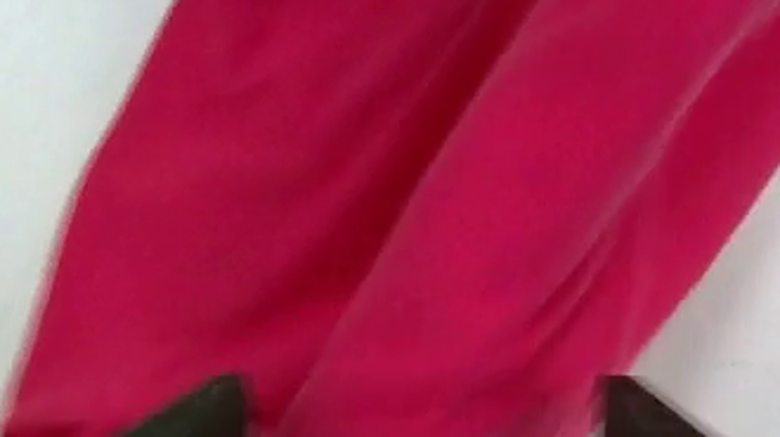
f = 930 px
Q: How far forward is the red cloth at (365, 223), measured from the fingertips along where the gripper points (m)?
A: 0.137 m
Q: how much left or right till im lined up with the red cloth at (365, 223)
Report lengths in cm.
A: 2.4 cm to the left
